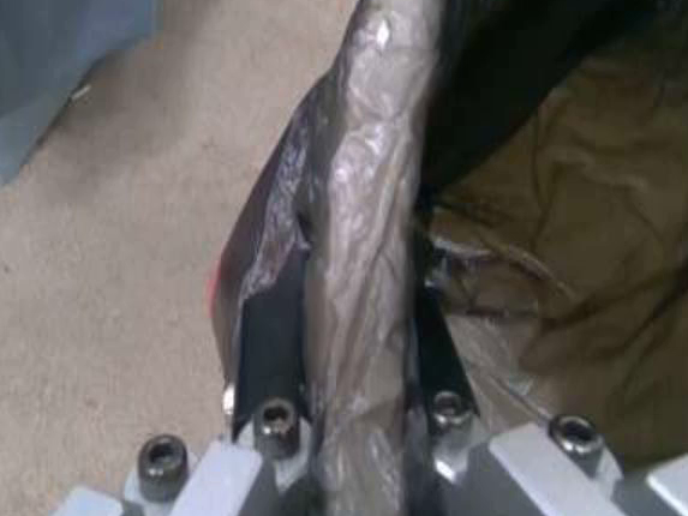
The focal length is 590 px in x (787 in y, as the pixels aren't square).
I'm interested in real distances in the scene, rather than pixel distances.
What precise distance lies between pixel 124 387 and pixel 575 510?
1.403ft

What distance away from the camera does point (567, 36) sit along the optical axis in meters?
0.199

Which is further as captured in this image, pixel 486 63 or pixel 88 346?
pixel 88 346

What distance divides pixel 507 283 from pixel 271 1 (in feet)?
1.831

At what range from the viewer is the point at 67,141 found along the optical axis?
1.772ft

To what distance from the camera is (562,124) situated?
0.219 metres

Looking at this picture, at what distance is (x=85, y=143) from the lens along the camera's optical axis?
544 millimetres

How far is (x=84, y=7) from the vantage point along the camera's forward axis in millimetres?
382

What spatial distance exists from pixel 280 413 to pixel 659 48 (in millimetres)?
170

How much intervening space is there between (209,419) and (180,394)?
2.8 cm

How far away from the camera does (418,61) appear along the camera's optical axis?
0.117m

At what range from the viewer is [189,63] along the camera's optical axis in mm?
632

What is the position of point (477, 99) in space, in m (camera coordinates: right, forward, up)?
(0.043, 0.200, 0.039)

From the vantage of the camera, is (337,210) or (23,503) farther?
(23,503)

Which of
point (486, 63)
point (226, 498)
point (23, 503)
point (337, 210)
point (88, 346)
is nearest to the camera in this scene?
point (226, 498)

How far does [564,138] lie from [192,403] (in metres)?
0.336

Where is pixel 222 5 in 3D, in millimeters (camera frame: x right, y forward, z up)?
(-144, 687, 223)

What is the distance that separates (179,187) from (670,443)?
437 millimetres

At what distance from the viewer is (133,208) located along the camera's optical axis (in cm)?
52.9

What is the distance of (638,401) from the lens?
0.774 feet

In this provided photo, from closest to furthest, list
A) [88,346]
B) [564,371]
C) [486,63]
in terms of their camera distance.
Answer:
[486,63] < [564,371] < [88,346]

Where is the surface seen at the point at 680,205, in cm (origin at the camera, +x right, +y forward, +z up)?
(11.7, 22.1, 1.4)

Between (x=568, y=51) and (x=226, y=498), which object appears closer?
(x=226, y=498)
